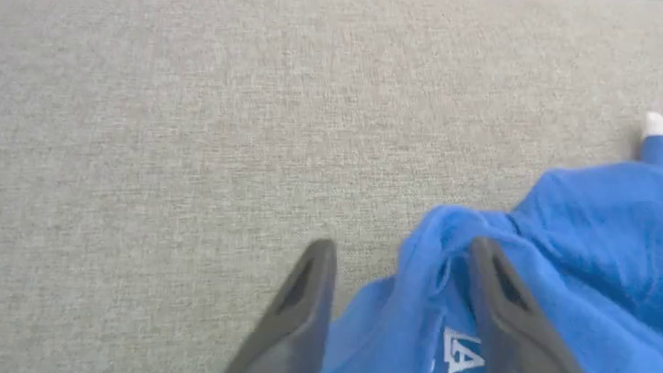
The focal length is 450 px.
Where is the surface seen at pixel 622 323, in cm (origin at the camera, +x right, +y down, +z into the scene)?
(8.6, 4.0, 11.9)

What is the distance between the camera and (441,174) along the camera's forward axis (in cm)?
18.1

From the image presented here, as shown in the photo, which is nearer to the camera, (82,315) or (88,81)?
(82,315)

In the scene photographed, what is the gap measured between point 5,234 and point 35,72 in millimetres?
78

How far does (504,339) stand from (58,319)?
0.474 ft

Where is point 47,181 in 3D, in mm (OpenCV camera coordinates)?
(-106, -2, 179)

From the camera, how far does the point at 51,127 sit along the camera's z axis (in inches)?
7.56

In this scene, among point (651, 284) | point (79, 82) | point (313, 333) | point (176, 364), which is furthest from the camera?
point (79, 82)

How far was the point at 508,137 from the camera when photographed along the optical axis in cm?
19.3

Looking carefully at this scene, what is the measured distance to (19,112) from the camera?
0.196 meters

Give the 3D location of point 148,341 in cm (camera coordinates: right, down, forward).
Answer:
(-6.0, 5.1, 14.9)

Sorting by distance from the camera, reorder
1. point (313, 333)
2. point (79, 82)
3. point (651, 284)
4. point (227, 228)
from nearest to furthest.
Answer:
1. point (313, 333)
2. point (651, 284)
3. point (227, 228)
4. point (79, 82)

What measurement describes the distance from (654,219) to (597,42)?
0.488ft

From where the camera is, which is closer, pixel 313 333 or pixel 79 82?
pixel 313 333

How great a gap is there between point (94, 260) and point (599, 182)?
0.172 metres

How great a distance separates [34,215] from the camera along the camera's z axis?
6.76 inches

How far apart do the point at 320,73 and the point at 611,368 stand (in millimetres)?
165

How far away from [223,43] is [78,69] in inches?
2.47

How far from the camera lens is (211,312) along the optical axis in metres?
0.154

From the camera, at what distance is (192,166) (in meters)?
0.182

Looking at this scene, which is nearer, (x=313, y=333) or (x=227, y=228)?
(x=313, y=333)

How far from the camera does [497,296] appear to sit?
0.276ft

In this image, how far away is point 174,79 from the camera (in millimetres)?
207
